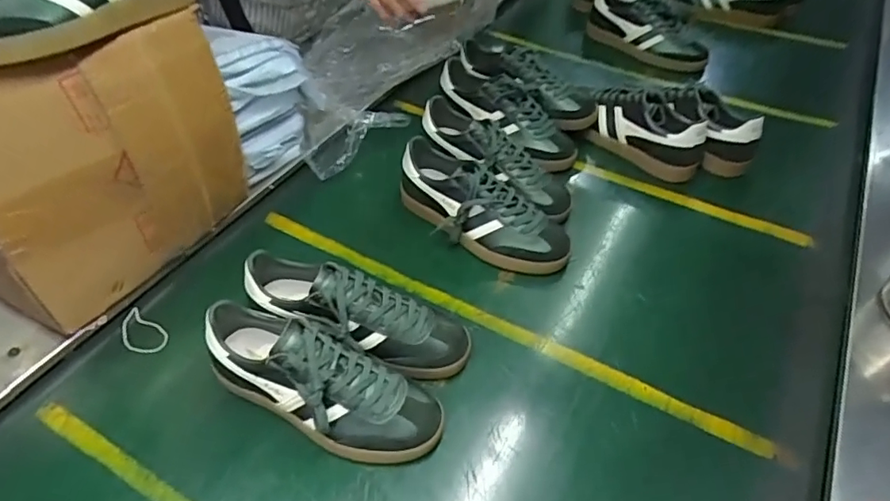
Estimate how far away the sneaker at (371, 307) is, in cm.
62.8
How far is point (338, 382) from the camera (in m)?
0.52
